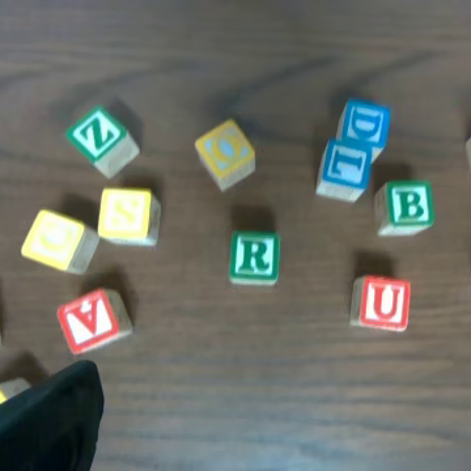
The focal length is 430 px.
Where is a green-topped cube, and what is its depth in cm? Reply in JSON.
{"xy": [254, 249], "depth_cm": 26.4}
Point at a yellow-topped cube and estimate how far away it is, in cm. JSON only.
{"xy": [223, 145], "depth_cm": 27.4}
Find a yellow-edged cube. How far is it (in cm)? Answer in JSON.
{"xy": [59, 244], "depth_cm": 25.6}
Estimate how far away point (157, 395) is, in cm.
27.3
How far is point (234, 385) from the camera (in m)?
0.278
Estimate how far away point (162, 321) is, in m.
0.281
